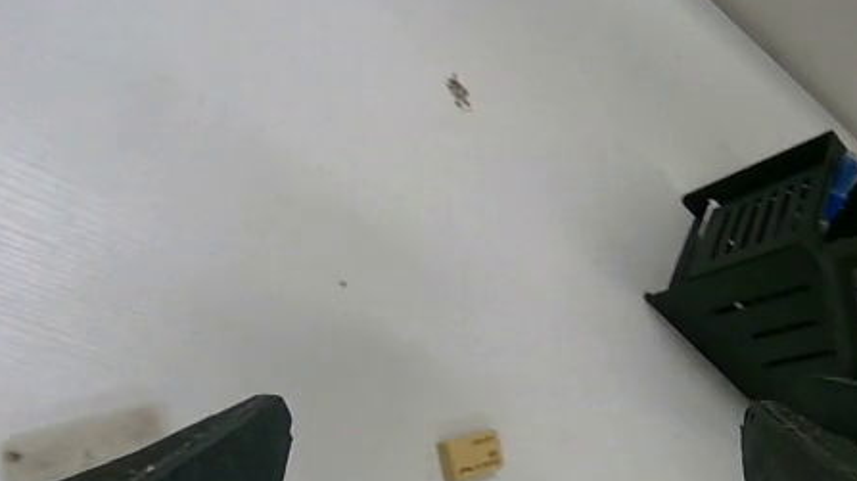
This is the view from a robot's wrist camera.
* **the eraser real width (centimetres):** 3
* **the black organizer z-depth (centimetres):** 46
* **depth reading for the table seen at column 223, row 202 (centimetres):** 35
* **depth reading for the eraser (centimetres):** 40
